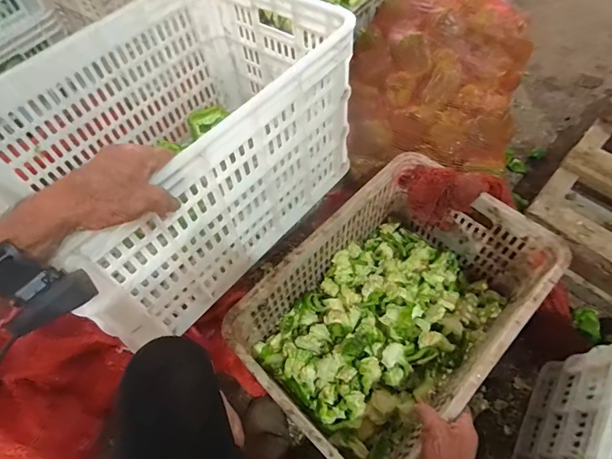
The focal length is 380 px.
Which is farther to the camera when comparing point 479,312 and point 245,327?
point 479,312

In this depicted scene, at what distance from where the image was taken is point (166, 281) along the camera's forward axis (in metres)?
0.504

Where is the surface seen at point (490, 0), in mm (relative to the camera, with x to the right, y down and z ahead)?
(502, -624, 1065)

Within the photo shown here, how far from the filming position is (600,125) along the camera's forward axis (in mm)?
1016

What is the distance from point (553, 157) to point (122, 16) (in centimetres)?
112.2

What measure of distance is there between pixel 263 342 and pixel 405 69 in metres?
0.726

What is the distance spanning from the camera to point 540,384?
0.784 meters

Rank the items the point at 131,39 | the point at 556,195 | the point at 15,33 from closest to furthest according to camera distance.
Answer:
the point at 131,39 < the point at 15,33 < the point at 556,195

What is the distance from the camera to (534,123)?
3.749ft

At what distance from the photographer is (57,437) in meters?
0.668

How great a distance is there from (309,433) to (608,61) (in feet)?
4.754

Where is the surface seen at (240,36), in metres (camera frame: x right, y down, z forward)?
(-0.122, -0.354, 0.702)

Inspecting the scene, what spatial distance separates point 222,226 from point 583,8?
5.201 ft

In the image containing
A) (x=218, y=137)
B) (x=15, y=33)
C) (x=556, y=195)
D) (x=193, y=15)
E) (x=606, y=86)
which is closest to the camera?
(x=218, y=137)

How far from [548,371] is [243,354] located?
2.079 ft

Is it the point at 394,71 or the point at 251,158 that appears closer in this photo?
the point at 251,158

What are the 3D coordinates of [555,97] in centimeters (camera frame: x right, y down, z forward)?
(75.4, -39.8, 118.4)

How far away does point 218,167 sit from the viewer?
470 millimetres

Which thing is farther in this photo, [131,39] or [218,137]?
[131,39]

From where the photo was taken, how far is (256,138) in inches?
19.36

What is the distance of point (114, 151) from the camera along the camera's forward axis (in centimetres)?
36.6

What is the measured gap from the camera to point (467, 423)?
503mm

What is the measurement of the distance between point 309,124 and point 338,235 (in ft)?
0.824
